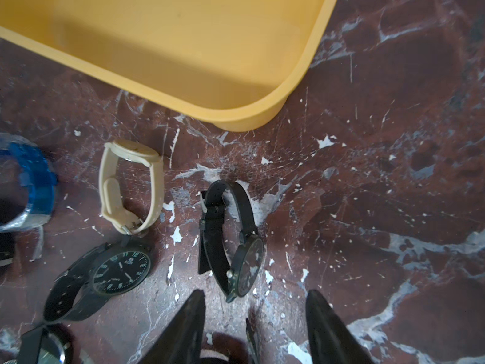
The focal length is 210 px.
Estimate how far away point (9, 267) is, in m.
0.190
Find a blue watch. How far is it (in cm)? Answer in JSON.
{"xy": [36, 213], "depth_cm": 17.4}
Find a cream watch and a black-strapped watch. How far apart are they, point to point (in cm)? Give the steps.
Cream watch: at (124, 149), depth ≈ 14.7 cm
Black-strapped watch: at (234, 277), depth ≈ 13.0 cm
Gap in the image plane ≈ 11.1 cm
Depth gap = 14.7 − 13.0 = 1.7 cm
Total distance = √(gap in the image plane² + depth gap²) = √(11.1² + 1.7²) = 11.2 cm
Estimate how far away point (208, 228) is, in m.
0.156
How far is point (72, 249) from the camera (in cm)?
18.5
